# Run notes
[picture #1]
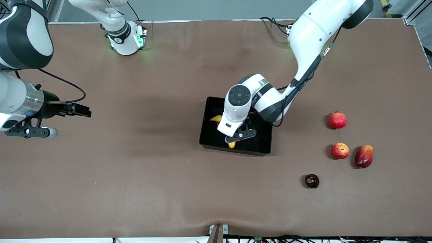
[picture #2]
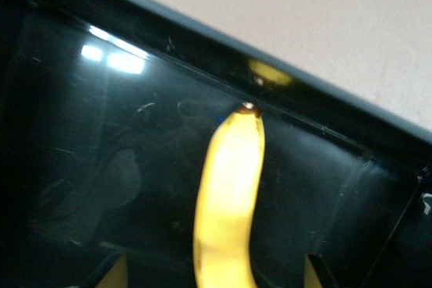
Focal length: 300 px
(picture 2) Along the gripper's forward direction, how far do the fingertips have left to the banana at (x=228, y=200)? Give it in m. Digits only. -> 0.022
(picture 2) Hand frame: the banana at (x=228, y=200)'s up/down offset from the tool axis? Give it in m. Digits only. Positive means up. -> 0.034
